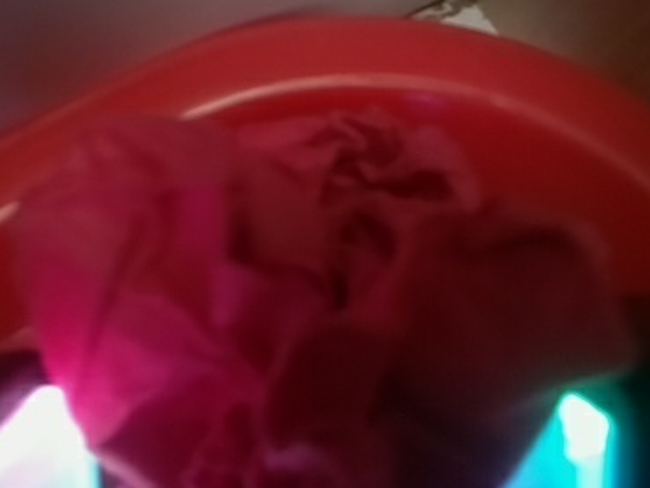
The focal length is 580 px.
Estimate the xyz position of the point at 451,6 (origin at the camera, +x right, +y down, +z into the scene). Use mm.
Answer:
(20, -37, 89)

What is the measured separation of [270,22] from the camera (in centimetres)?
7.0

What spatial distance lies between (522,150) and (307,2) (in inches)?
1.25

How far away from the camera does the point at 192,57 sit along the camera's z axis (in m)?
0.06

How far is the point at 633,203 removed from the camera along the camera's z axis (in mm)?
67

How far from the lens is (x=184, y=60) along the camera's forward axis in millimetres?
64

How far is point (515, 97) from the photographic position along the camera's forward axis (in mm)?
67

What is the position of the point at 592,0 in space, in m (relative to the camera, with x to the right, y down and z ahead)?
(0.034, -0.030, 0.072)

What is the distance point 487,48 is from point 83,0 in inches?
1.79

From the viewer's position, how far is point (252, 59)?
65 millimetres

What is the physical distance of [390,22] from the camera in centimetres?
6.8

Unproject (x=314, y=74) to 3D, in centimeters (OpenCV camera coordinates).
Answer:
(-0.1, -1.9, 6.6)

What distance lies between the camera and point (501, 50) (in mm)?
69

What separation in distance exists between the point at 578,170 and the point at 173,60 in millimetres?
48

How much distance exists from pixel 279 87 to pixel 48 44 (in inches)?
0.99

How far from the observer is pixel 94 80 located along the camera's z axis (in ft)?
0.20
